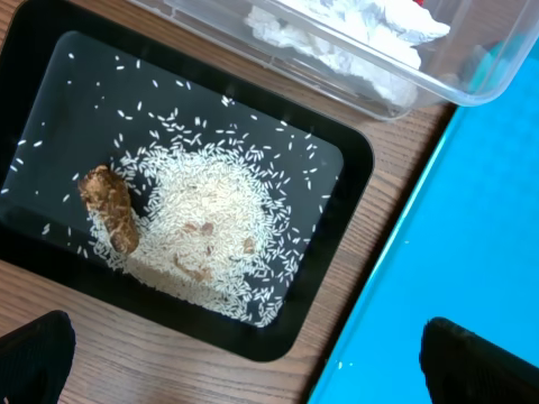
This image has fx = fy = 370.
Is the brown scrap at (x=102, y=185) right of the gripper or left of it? left
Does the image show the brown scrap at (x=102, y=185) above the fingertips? yes
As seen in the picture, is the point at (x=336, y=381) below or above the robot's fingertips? below
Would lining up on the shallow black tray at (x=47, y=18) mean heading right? no
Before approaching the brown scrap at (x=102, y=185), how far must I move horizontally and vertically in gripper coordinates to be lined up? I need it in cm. left 10.8 centimeters, then down 3.5 centimeters
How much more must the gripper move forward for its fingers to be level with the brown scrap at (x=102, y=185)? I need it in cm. 17.7 centimeters
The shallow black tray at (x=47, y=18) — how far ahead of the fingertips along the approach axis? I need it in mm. 221 millimeters
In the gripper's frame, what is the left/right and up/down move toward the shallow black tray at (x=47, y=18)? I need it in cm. left 14.5 centimeters, then up 7.7 centimeters
